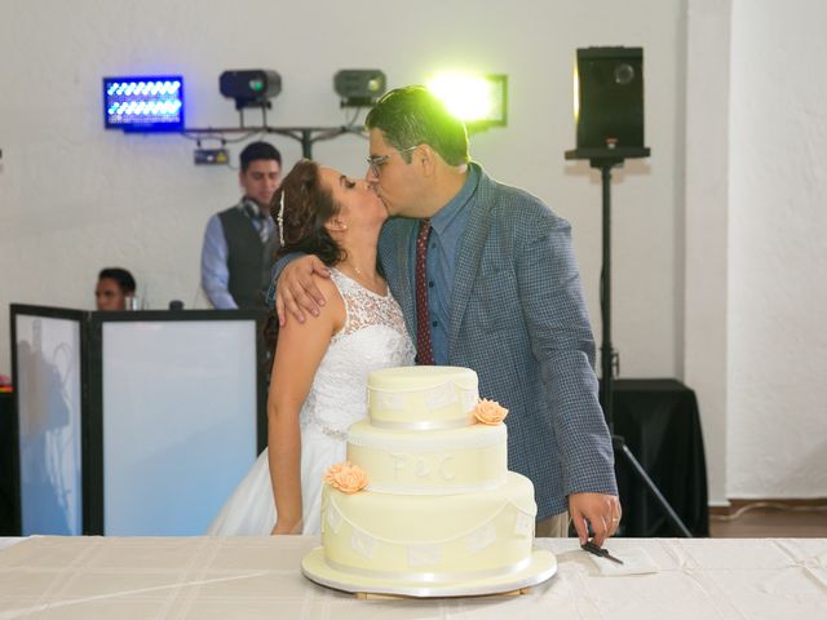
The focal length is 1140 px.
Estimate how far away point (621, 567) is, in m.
1.84
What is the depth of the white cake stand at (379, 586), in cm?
168.8
